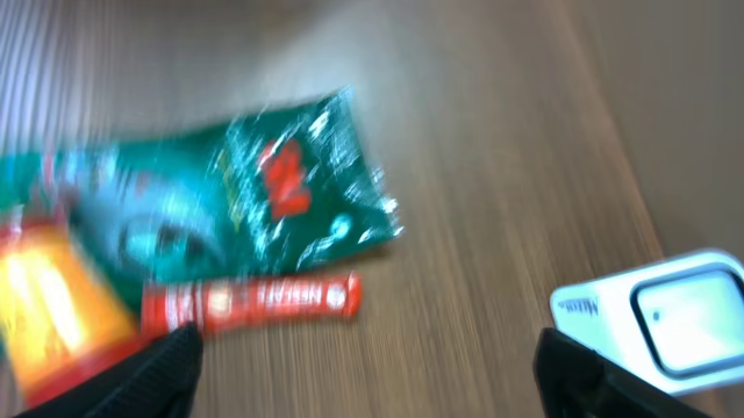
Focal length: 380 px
the round container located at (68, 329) distance along gripper axis: 0.087 m
the round container horizontal offset from tool tip: 0.167 m left
